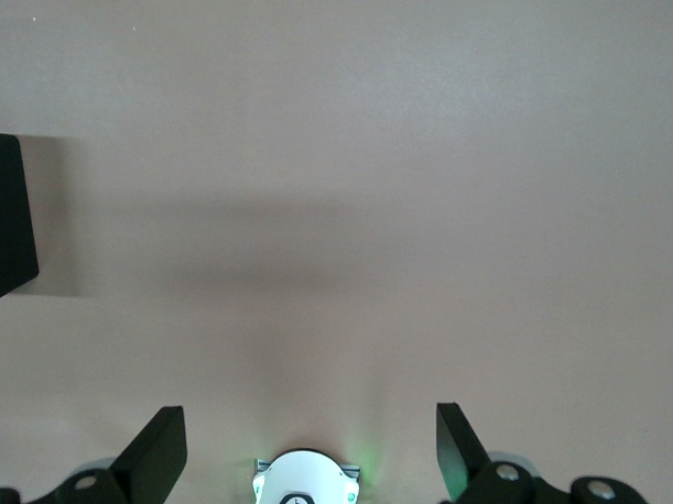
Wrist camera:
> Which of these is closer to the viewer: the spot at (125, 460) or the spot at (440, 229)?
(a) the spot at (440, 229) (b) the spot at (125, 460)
(b) the spot at (125, 460)
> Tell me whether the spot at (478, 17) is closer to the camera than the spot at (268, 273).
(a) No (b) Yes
(b) Yes
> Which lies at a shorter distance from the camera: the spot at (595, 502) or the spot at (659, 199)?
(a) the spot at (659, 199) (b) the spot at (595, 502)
(b) the spot at (595, 502)
